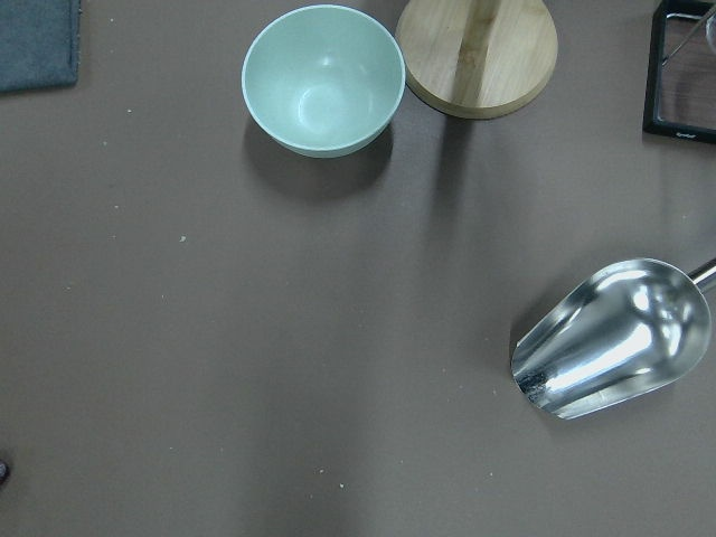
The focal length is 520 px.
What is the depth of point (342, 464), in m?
0.412
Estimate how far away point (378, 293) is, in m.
0.441
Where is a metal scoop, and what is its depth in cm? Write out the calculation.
Position in the image: (630, 330)
Edge pixels: (597, 272), (641, 394)
Span in the image = sqrt((641 - 597)**2 + (394 - 272)**2) = 130 px
Actual span ~ 9.7 cm
Distance from the camera = focal length * actual span / span in the image = 520 * 9.7 / 130 = 38.8 cm
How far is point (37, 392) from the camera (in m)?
0.431
